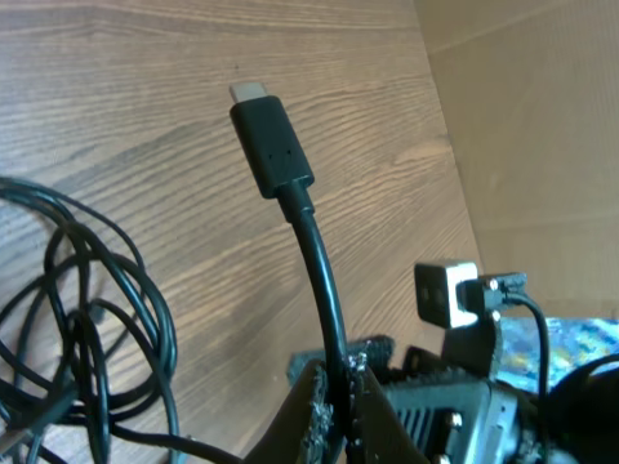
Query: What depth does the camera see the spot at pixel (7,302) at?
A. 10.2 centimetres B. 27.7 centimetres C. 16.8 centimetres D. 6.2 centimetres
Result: B.
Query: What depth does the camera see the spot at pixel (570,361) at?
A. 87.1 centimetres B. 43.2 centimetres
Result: A.
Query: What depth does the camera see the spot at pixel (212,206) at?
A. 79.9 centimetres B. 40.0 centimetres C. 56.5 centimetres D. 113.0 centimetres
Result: B.
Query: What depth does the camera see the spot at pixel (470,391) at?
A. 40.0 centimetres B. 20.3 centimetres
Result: B.
